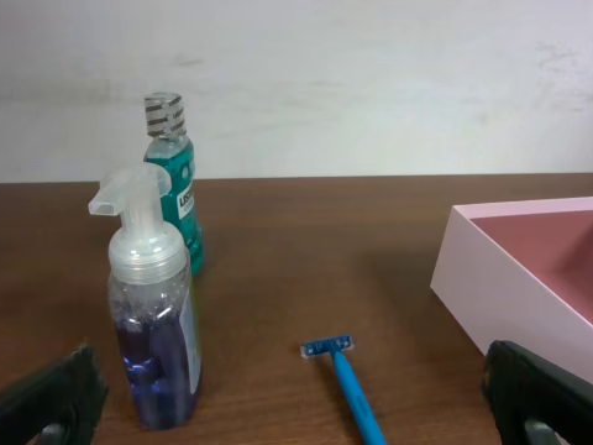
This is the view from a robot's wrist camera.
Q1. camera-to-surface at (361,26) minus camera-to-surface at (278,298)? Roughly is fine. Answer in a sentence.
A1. The surface at (361,26) is 169 millimeters farther back.

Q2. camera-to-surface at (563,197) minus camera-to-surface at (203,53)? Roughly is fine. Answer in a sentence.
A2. The surface at (563,197) is 88 millimeters farther back.

